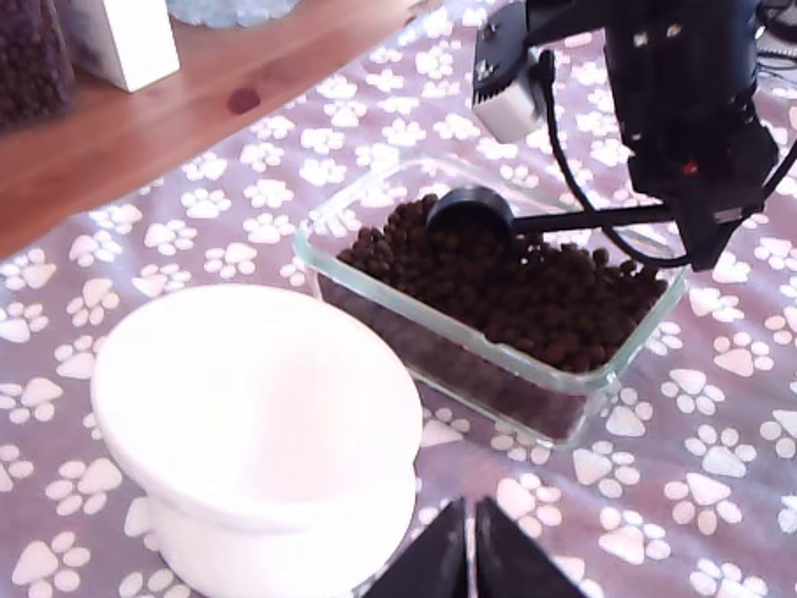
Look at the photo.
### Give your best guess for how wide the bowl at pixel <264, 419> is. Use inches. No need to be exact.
My estimate is 5 in.

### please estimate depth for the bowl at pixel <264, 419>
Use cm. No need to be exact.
Estimated at 36 cm.

